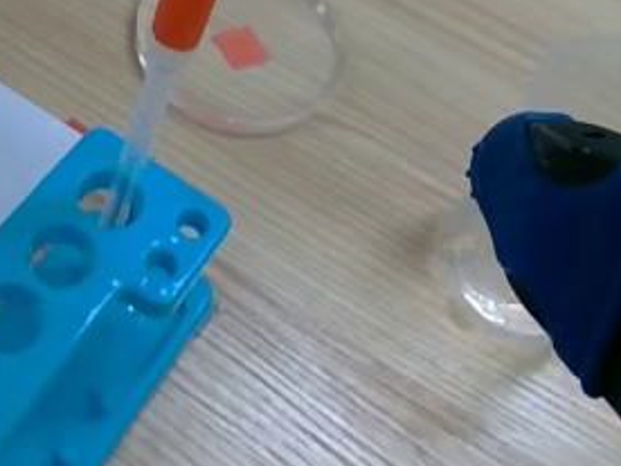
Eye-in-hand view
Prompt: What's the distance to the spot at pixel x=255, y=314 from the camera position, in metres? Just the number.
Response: 0.321

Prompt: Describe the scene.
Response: A glossy blue rack with round holes sits on a light wood-grain surface, with a clear, orange-topped dropper standing in one hole. Clear round dishes lie nearby, one with a small reddish square showing in it. A dark blue and black gripper finger reaches in from the right, and part of a white sheet shows at the left edge.

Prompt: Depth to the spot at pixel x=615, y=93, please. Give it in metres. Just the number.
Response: 0.301

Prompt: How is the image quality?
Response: The image is somewhat soft and blurry, with bright light reflecting off the glossy surfaces.

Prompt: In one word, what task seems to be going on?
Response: Pipetting

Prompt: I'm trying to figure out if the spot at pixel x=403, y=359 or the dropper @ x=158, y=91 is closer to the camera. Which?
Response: dropper @ x=158, y=91

